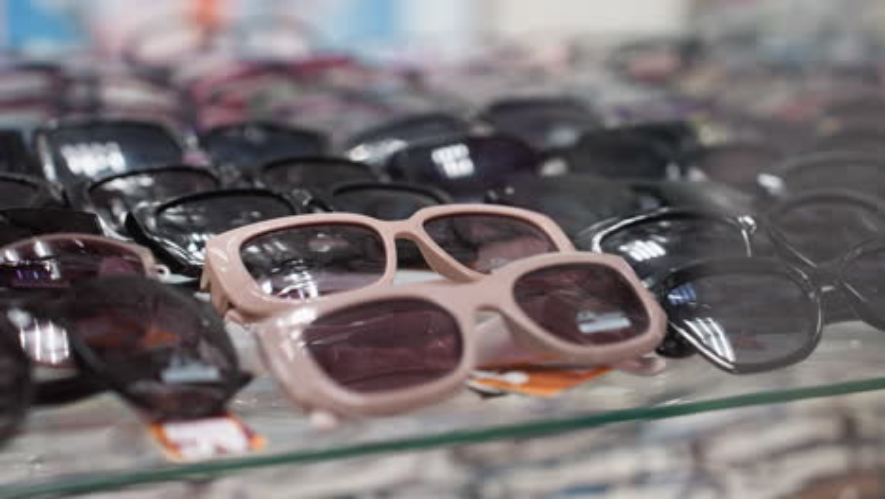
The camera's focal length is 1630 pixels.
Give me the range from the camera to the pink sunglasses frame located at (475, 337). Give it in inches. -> 21.8
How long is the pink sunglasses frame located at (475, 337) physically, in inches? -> 5.3
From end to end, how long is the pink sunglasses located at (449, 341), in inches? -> 5.3
